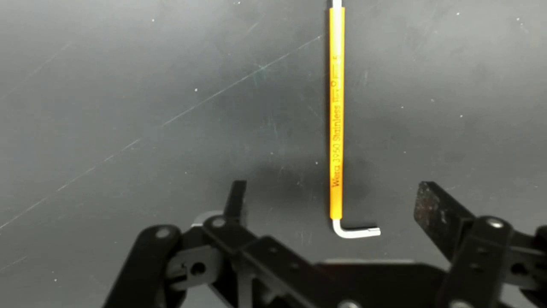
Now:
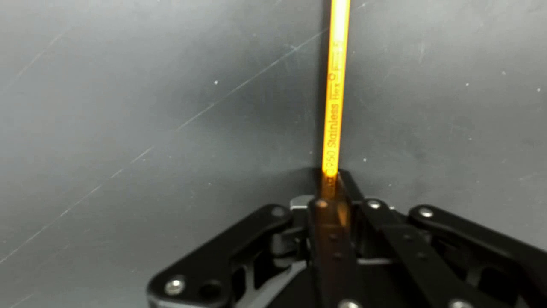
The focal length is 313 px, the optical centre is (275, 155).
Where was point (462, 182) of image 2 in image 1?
[397, 187]
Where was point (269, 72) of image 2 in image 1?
[240, 85]
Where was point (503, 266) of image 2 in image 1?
on the gripper
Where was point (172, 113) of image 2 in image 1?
[158, 112]
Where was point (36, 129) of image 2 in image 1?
[43, 117]
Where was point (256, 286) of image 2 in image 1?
on the gripper
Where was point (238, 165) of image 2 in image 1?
[211, 159]
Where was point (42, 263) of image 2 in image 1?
[39, 230]
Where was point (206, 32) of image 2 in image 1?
[189, 49]
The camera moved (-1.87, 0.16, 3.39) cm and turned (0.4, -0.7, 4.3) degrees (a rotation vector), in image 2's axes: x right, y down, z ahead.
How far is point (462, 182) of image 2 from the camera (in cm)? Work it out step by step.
Match in image 1: (397, 187)
Lens distortion: small
Corrected for the turn = (397, 187) rotated by (-0.4, 0.7, -4.3) degrees = (404, 180)
Disparity in x = 404 - 462 = -58 px
Pixels from centre = 404 - 275 = 129 px
Depth = (focal length × move right - pixels from centre × move ahead) / disparity = (313 × (-1.87) - 129 × 3.39) / (-58) = (-585.31 - 437.31) / (-58) = -1022.62 / (-58) = 17.6 cm
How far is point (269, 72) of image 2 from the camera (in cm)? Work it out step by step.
Match in image 1: (240, 85)
Lens distortion: small
Corrected for the turn = (240, 85) rotated by (-0.4, 0.7, -4.3) degrees = (239, 90)
Disparity in x = 239 - 269 = -30 px
Pixels from centre = 239 - 275 = -36 px
Depth = (focal length × move right - pixels from centre × move ahead) / disparity = (313 × (-1.87) - (-36) × 3.39) / (-30) = (-585.31 - (-122.04)) / (-30) = -463.27 / (-30) = 15.4 cm
